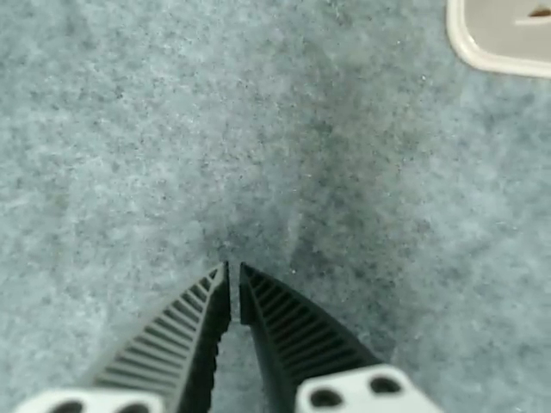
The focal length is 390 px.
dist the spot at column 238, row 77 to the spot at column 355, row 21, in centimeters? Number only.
5.8
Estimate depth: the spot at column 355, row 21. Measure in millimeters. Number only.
176
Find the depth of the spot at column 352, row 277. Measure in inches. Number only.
6.9
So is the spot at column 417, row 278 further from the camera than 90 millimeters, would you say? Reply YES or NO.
YES
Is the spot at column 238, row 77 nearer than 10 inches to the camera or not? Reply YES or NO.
YES
